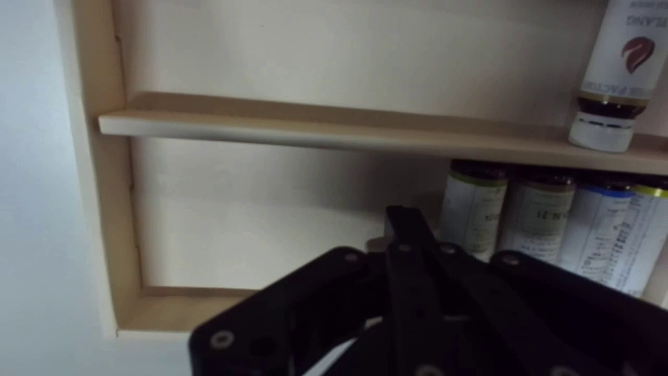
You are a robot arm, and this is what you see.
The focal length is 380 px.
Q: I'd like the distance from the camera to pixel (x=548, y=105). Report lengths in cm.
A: 17.1cm.
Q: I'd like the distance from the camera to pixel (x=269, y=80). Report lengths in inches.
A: 6.2in.
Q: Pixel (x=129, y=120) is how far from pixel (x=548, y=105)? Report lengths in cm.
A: 17.7cm.
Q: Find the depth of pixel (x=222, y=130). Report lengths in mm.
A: 150mm.
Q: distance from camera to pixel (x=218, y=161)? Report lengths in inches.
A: 6.6in.
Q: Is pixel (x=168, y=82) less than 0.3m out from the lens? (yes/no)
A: Yes.
